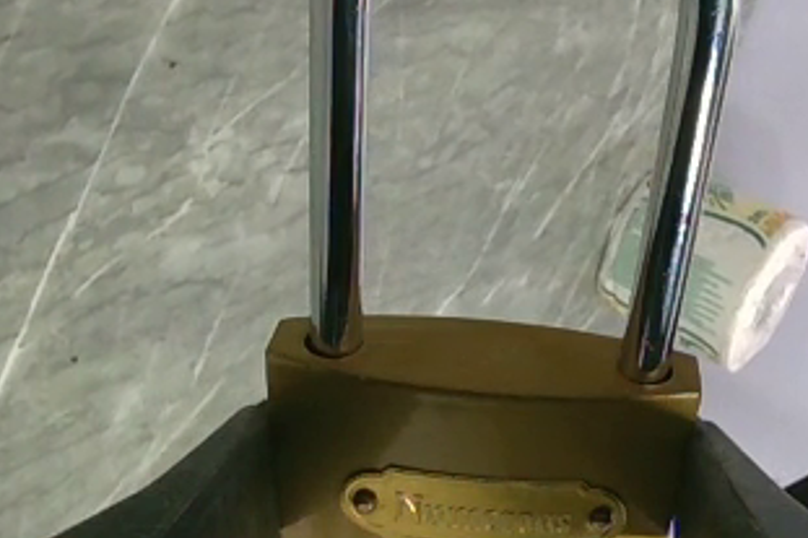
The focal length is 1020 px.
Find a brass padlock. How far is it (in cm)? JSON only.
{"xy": [479, 469], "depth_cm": 13.4}
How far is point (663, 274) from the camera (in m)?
0.126
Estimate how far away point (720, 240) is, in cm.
58.0
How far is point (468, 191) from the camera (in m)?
0.454
